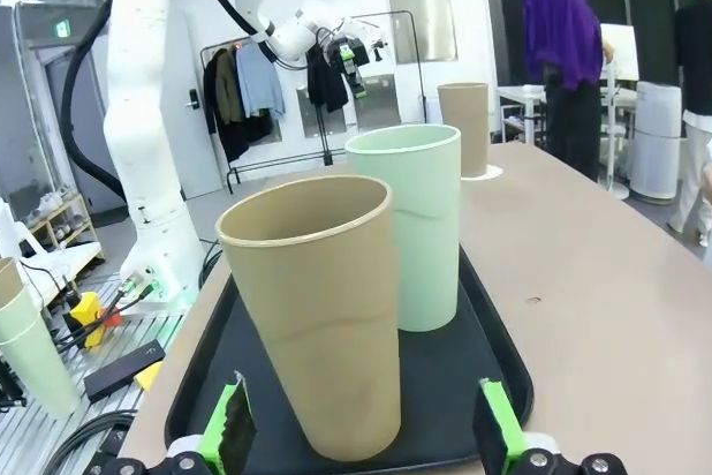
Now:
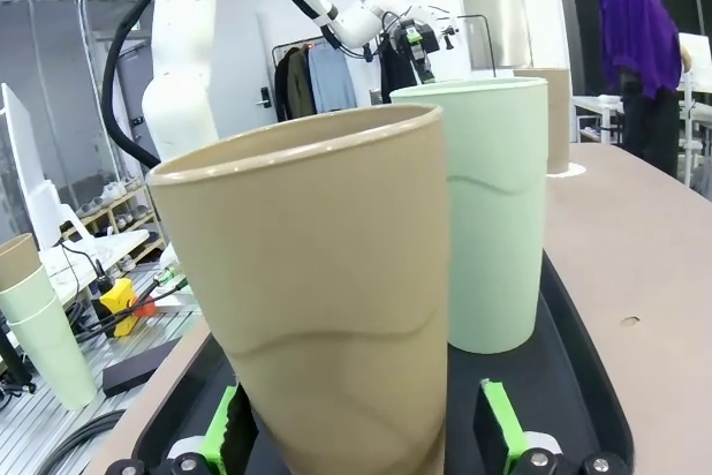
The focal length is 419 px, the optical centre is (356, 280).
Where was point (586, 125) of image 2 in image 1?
[511, 114]
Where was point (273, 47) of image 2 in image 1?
[201, 49]
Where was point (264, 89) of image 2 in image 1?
[192, 91]
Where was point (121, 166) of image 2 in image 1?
[56, 176]
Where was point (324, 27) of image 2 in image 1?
[262, 43]
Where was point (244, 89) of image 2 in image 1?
[175, 93]
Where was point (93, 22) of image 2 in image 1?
[26, 30]
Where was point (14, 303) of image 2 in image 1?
[2, 324]
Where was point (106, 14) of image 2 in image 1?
[38, 20]
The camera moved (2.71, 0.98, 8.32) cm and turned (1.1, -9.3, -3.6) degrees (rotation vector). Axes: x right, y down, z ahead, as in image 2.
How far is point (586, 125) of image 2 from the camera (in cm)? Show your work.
In image 1: (511, 114)
Lens distortion: too large to triangulate
Depth by eye ≈ 283.1 cm
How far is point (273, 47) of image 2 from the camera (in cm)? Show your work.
In image 1: (201, 49)
Lens distortion: too large to triangulate
Depth by eye ≈ 356.0 cm
